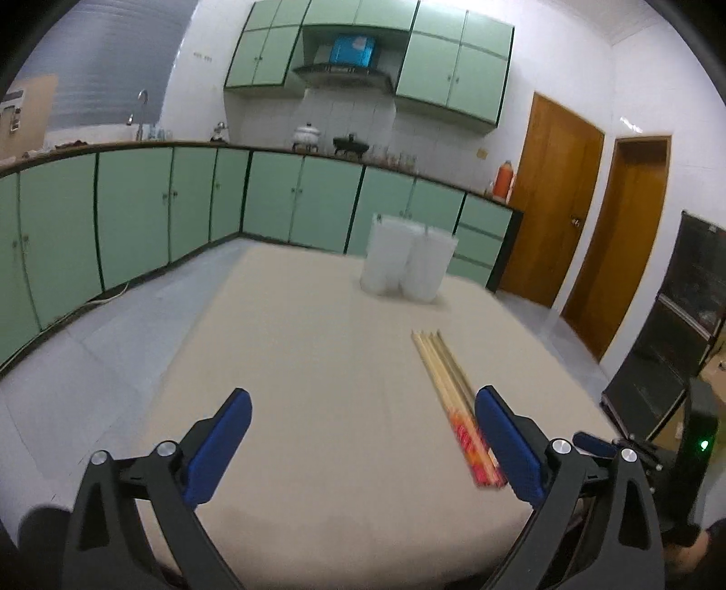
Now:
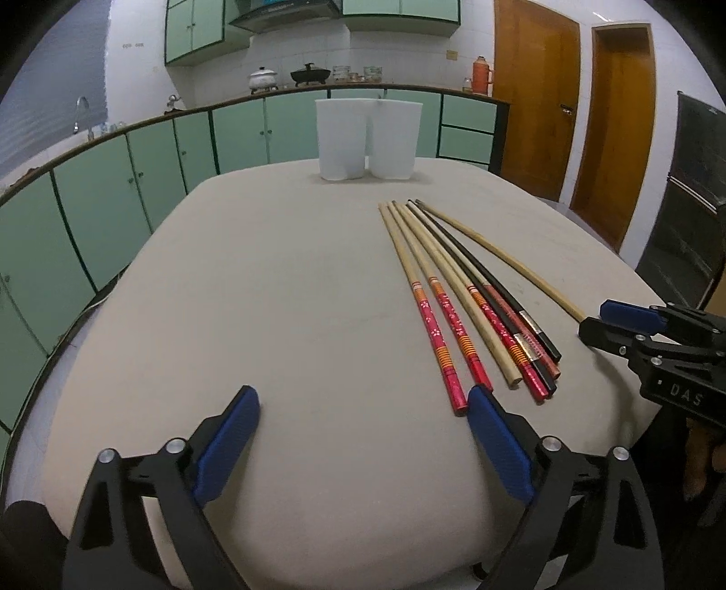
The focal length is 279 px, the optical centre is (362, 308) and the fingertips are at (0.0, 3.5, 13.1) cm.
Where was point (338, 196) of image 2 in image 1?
[379, 312]
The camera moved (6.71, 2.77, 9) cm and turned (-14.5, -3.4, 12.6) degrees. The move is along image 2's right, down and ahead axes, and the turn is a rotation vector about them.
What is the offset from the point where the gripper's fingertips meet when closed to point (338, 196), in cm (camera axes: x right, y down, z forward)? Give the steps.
Same point in image 1: (379, 312)
Lens distortion: small
Without the rotation = (379, 312) rotated by (14.5, 3.4, -12.6) degrees = (389, 235)
Shift in x = 389 − 338 = 51 px
Pixels from centre = 389 − 362 = 27 px
Depth = (focal length × move right − pixels from centre × move ahead) ÷ shift = (279 × 6.71 − 27 × 9) ÷ 51 = (1872.09 − 243) ÷ 51 = 1629.09 ÷ 51 = 31.9 cm
Right of the camera ≈ -2.9 cm
Down from the camera ≈ -13.7 cm
Offset = (right, down, depth) − fingertips = (-2.9, -13.7, 31.9) − (0.0, 3.5, 13.1) = (-2.9, -17.2, 18.8) cm
Is that point where the fingertips would close? no
